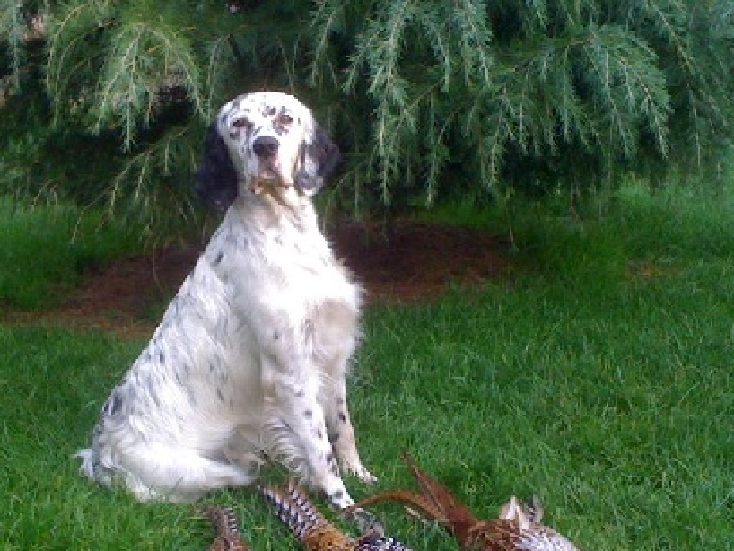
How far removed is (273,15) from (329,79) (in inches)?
15.1

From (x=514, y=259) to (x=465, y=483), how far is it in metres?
2.69

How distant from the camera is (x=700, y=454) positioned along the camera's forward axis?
3.66 meters

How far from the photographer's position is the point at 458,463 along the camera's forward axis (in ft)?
11.7

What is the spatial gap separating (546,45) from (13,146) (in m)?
2.37

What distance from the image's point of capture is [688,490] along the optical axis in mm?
3391

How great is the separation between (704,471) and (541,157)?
1.66 m

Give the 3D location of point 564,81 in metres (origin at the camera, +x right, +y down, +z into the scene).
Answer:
(0.67, -0.66, 4.27)

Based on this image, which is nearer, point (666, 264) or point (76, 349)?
point (76, 349)

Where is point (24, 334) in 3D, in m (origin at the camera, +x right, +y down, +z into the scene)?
(-1.41, 0.24, 5.00)

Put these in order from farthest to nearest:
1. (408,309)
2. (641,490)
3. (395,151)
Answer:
(408,309) → (395,151) → (641,490)

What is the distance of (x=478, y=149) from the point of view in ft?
14.5

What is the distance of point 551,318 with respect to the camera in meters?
5.00

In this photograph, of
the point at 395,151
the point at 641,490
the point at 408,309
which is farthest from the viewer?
the point at 408,309

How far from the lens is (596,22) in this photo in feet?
15.4

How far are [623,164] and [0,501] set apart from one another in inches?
111

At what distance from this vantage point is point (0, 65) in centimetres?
493

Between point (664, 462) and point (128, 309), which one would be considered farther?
point (128, 309)

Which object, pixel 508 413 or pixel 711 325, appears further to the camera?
pixel 711 325

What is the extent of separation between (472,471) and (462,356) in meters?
1.01

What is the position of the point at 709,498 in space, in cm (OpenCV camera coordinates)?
(92, 60, 336)

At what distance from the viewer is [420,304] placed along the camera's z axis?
531 cm

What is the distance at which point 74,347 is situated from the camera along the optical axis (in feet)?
15.8
